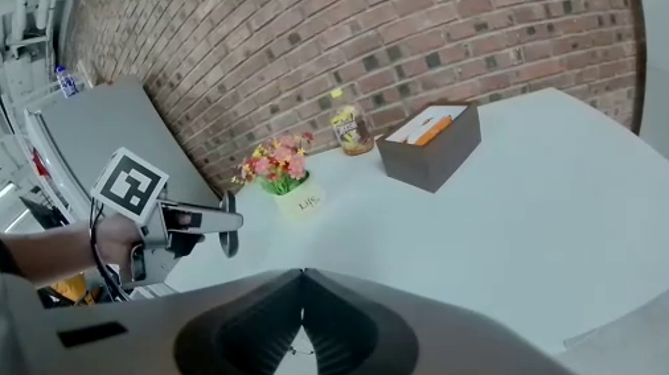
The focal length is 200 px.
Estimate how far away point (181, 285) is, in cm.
44.5
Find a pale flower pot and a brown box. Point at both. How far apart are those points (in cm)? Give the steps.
Pale flower pot: at (299, 204), depth ≈ 43.9 cm
Brown box: at (425, 167), depth ≈ 31.3 cm
Offset in the image plane ≈ 23.3 cm
Depth offset = 43.9 - 31.3 = 12.6 cm
Straight-line distance = √(offset in the image plane² + depth offset²) = √(23.3² + 12.6²) = 26.5 cm
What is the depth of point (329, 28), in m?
0.53
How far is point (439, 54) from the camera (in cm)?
46.9
